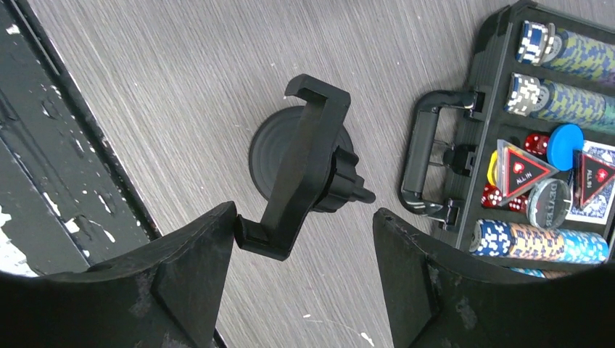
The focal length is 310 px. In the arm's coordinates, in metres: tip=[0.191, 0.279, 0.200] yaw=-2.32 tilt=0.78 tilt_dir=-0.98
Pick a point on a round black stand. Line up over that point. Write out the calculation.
Round black stand: at (274, 134)
Where the gripper would land: (302, 210)
Error right in the picture ≈ 0.006 m (measured parallel to the ground, though from here the point appears left of the landing spot)
Error up in the picture ≈ 0.036 m
Picture right, in the arm's axes = (cos(yaw), sin(yaw)) = (cos(-2.32), sin(-2.32)) = (-0.681, -0.732)
Picture up, in the arm's axes = (-sin(yaw), cos(yaw)) = (0.732, -0.681)
Move = error right × picture right + error up × picture up = 0.006 × (-0.681, -0.732) + 0.036 × (0.732, -0.681) = (0.022, -0.029) m
New position = tip + move = (0.191, 0.279) + (0.022, -0.029) = (0.213, 0.250) m
Distance to move = √(0.022² + (-0.029)²) = 0.036 m
Lined up before the move (within 0.02 m)? 0.036 ≥ 0.02, so no
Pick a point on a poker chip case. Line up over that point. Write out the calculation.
Poker chip case: at (487, 125)
Where the gripper would land: (302, 210)
Error right in the picture ≈ 0.220 m
Error up in the picture ≈ 0.047 m
Picture right, in the arm's axes = (cos(yaw), sin(yaw)) = (cos(-2.32), sin(-2.32)) = (-0.681, -0.732)
Picture up, in the arm's axes = (-sin(yaw), cos(yaw)) = (0.732, -0.681)
Move = error right × picture right + error up × picture up = 0.220 × (-0.681, -0.732) + 0.047 × (0.732, -0.681) = (-0.115, -0.193) m
New position = tip + move = (0.191, 0.279) + (-0.115, -0.193) = (0.076, 0.086) m
Distance to move = √((-0.115)² + (-0.193)²) = 0.225 m
Lined up before the move (within 0.02 m)? 0.225 ≥ 0.02, so no
